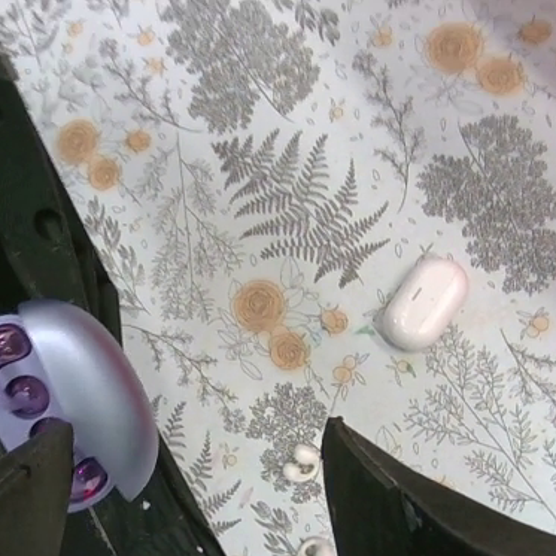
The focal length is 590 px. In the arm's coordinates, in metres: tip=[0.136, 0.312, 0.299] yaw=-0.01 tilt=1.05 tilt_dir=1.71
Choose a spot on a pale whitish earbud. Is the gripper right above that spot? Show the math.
Pale whitish earbud: at (307, 467)
Where the gripper would land: (300, 448)
Offset right in the image ≈ 0.004 m
Offset up in the image ≈ -0.013 m
Image right, in the arm's axes = (cos(yaw), sin(yaw)) = (cos(-0.01), sin(-0.01)) = (1.000, -0.010)
Image up, in the arm's axes = (-sin(yaw), cos(yaw)) = (0.010, 1.000)
Move = offset right * image right + offset up * image up = 0.004 * (1.000, -0.010) + (-0.013) * (0.010, 1.000) = (0.004, -0.013) m
Target = tip + move = (0.136, 0.312) + (0.004, -0.013) = (0.140, 0.299) m
Length of the move = sqrt(0.004^2 + (-0.013)^2) = 0.014 m
Lined up (within 0.02 m)? 0.014 < 0.02, so yes
